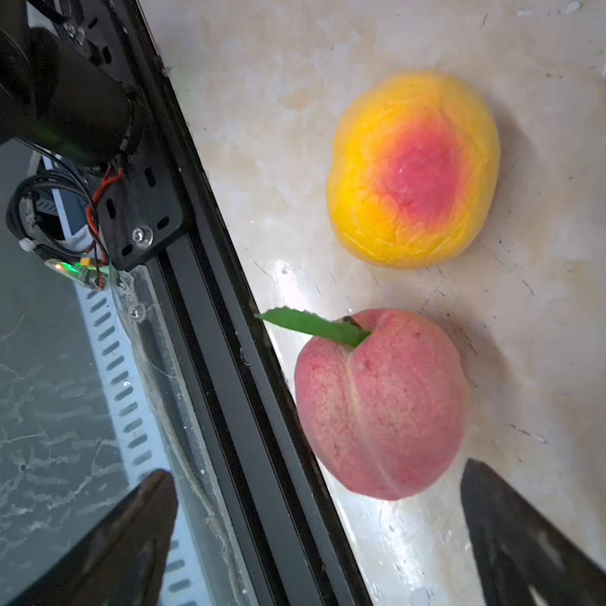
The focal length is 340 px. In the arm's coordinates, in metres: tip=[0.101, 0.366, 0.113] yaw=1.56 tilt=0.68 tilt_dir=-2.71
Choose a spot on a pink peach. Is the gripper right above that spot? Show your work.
Pink peach: pixel (379, 407)
Going straight down, the gripper lands at: (351, 451)
Gap right in the picture ≈ 0.012 m
Gap up in the picture ≈ 0.017 m
Picture right, in the arm's axes = (cos(yaw), sin(yaw)) = (cos(1.56), sin(1.56)) = (0.011, 1.000)
Picture up, in the arm's axes = (-sin(yaw), cos(yaw)) = (-1.000, 0.011)
Move = gap right × picture right + gap up × picture up = 0.012 × (0.011, 1.000) + 0.017 × (-1.000, 0.011) = (-0.017, 0.012) m
Goal = tip + move = (0.101, 0.366) + (-0.017, 0.012) = (0.084, 0.378) m
Distance to move = √((-0.017)² + 0.012²) = 0.021 m
Lined up (within 0.02 m)? 0.021 ≥ 0.02, so no
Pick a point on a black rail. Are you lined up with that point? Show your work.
Black rail: pixel (242, 366)
Going straight down, the gripper lands at: (351, 451)
Gap right in the picture ≈ -0.090 m
Gap up in the picture ≈ 0.024 m
Picture right, in the arm's axes = (cos(yaw), sin(yaw)) = (cos(1.56), sin(1.56)) = (0.011, 1.000)
Picture up, in the arm's axes = (-sin(yaw), cos(yaw)) = (-1.000, 0.011)
Move = gap right × picture right + gap up × picture up = -0.090 × (0.011, 1.000) + 0.024 × (-1.000, 0.011) = (-0.025, -0.090) m
Goal = tip + move = (0.101, 0.366) + (-0.025, -0.090) = (0.076, 0.276) m
Distance to move = √((-0.025)² + (-0.090)²) = 0.093 m
Lined up (within 0.02 m)? 0.093 ≥ 0.02, so no
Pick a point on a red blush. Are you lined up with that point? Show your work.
Red blush: pixel (413, 170)
Going straight down, the gripper lands at: (351, 451)
Gap right in the picture ≈ 0.027 m
Gap up in the picture ≈ 0.096 m
Picture right, in the arm's axes = (cos(yaw), sin(yaw)) = (cos(1.56), sin(1.56)) = (0.011, 1.000)
Picture up, in the arm's axes = (-sin(yaw), cos(yaw)) = (-1.000, 0.011)
Move = gap right × picture right + gap up × picture up = 0.027 × (0.011, 1.000) + 0.096 × (-1.000, 0.011) = (-0.096, 0.028) m
Goal = tip + move = (0.101, 0.366) + (-0.096, 0.028) = (0.005, 0.394) m
Distance to move = √((-0.096)² + 0.028²) = 0.100 m
Lined up (within 0.02 m)? 0.100 ≥ 0.02, so no
